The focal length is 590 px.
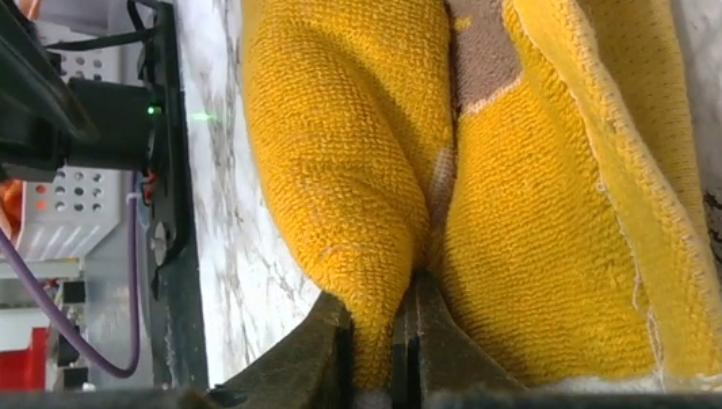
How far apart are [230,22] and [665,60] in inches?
10.98

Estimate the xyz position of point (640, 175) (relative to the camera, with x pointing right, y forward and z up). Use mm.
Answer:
(45, 90, 5)

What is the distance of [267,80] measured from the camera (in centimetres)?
13.8

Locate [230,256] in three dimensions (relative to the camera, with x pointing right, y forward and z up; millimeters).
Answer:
(-68, 319, -28)

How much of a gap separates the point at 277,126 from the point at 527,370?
0.076 meters

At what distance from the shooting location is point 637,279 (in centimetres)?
9.6

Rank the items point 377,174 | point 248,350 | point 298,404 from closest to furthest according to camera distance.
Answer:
point 298,404, point 377,174, point 248,350

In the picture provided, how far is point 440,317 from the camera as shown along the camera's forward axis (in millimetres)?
107

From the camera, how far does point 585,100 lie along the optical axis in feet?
0.327

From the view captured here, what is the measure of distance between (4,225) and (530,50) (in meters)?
0.701

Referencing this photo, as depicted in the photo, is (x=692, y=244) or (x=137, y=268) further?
(x=137, y=268)

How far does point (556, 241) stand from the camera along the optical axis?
4.33 inches

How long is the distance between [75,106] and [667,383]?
0.422 ft

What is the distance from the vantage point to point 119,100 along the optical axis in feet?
1.369

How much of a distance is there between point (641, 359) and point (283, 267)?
18.1 centimetres

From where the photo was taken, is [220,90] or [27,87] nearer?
[27,87]

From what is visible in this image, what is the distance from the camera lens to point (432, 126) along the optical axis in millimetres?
135

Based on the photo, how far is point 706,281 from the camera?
0.084m

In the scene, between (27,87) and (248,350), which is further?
(248,350)

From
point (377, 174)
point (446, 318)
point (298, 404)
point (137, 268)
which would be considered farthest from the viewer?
point (137, 268)

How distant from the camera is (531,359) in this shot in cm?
11.6

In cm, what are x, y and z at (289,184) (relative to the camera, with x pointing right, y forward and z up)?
(-1.5, 13.1, 0.4)

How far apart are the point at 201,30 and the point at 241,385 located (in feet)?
1.156
